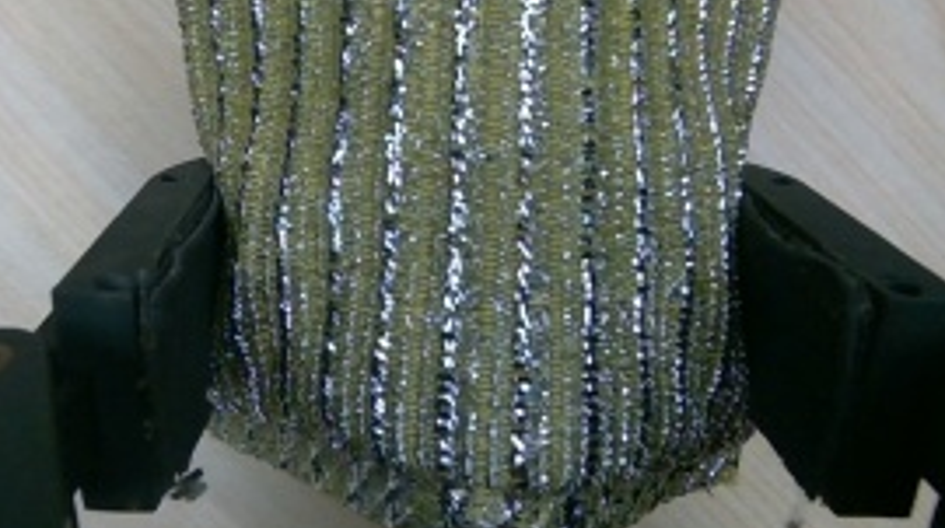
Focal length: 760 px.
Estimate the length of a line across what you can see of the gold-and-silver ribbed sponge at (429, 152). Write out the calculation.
Physical size ≈ 5.8 cm
Endpoints: (208, 152), (743, 152)
Apparent size = 743 - 208 = 535 px
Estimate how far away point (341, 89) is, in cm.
7.6
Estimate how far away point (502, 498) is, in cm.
7.2
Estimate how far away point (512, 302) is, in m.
0.072
